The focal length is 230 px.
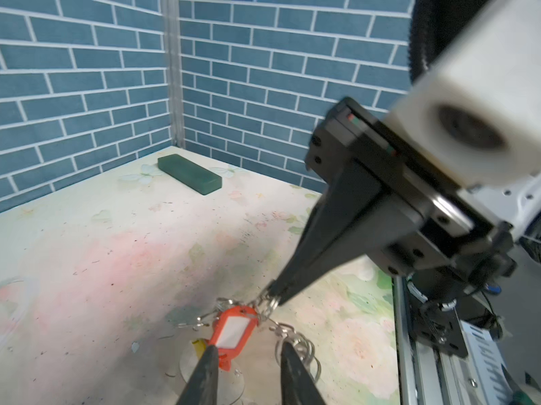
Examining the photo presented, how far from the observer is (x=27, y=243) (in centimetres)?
33.9

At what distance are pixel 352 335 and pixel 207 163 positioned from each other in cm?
56.7

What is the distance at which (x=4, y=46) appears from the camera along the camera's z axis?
36.4cm

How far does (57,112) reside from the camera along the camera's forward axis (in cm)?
45.6

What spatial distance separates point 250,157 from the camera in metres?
0.763

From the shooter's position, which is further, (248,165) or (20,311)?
(248,165)

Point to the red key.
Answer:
(234, 327)

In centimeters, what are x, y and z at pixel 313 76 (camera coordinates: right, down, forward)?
(10.3, -29.2, 61.2)

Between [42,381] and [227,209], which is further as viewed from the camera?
[227,209]

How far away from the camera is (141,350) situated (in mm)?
247

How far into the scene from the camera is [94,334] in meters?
0.251

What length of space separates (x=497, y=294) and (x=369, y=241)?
0.494 metres

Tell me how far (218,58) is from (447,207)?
0.718 metres

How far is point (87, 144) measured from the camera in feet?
1.730

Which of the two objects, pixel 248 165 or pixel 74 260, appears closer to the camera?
pixel 74 260

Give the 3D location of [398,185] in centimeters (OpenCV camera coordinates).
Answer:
(5.8, -0.7, 11.4)

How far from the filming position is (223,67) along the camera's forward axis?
67.8cm

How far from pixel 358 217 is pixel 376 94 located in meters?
0.562
